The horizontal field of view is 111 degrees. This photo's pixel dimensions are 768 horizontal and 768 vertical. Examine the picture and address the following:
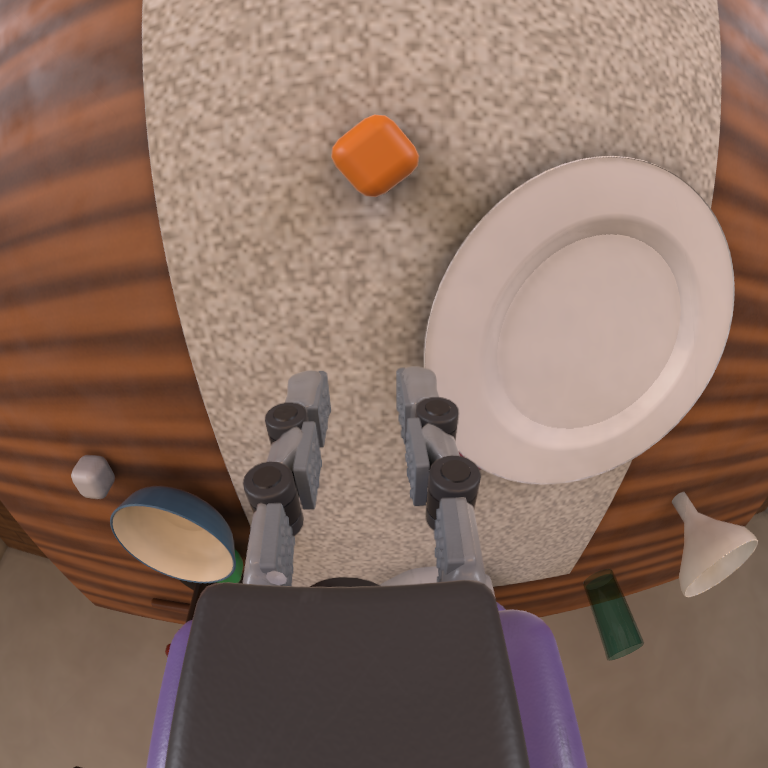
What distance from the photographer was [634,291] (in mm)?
233

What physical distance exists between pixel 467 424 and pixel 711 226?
9.10 inches

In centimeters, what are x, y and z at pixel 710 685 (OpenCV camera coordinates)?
(174.9, 161.5, 114.7)

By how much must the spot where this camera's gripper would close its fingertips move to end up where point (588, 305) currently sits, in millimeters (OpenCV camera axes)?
(145, -62, 109)

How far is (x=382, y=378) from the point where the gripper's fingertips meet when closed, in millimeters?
141

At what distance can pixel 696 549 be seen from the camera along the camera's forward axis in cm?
31.0

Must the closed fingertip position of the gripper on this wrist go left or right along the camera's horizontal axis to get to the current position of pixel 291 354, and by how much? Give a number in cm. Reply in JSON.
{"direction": "left", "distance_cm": 5.4}

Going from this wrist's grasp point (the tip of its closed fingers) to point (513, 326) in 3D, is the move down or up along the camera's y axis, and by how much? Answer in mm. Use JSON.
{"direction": "up", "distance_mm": 47}

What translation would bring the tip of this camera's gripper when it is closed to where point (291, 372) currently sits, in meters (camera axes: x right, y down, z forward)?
(-0.056, -0.017, 0.135)

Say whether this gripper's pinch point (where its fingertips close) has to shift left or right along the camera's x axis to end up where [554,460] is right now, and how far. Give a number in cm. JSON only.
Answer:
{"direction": "right", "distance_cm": 14.7}

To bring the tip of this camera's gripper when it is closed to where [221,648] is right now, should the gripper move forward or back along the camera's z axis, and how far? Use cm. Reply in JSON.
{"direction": "back", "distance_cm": 10.1}

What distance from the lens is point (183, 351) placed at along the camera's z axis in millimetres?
260

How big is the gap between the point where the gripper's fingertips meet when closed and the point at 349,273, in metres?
0.125

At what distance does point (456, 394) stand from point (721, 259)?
22.7 centimetres

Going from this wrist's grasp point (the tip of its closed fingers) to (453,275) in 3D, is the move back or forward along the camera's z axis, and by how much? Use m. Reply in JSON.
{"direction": "forward", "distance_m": 0.084}

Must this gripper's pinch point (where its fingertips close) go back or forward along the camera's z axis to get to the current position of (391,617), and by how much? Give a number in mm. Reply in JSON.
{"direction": "back", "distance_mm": 97}

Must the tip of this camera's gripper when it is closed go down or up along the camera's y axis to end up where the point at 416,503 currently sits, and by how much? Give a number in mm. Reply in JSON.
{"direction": "down", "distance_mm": 23}

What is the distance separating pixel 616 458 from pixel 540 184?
0.243m

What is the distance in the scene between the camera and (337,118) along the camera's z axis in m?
0.179

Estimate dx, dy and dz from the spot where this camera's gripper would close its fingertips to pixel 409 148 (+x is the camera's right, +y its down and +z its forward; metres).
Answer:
(0.019, -0.119, 0.032)
